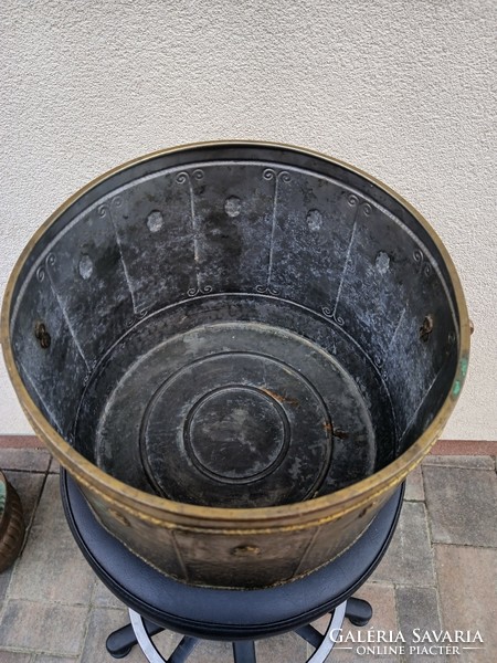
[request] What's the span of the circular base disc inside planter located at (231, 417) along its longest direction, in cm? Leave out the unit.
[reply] 32.3
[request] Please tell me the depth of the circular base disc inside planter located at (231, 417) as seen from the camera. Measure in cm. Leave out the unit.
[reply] 104.1
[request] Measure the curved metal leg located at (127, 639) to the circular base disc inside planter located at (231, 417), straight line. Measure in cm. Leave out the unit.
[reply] 50.8
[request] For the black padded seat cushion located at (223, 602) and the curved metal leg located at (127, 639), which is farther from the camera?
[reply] curved metal leg
